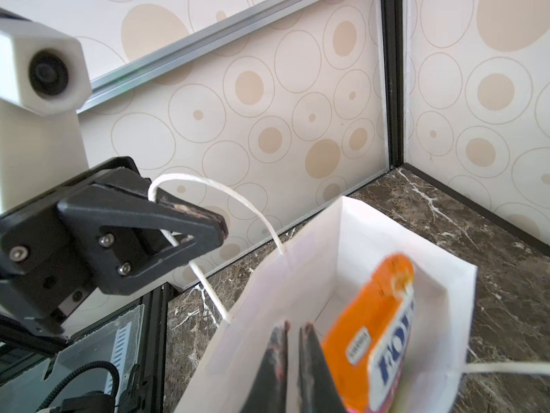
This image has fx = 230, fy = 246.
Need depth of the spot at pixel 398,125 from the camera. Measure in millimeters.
589mm.
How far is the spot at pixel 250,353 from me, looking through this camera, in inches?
7.9in.
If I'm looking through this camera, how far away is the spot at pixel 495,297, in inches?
13.5in.
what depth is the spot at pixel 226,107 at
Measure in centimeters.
47.4cm.
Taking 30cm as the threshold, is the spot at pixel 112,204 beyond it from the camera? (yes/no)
No.
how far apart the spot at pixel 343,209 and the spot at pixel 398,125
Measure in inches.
19.7in.
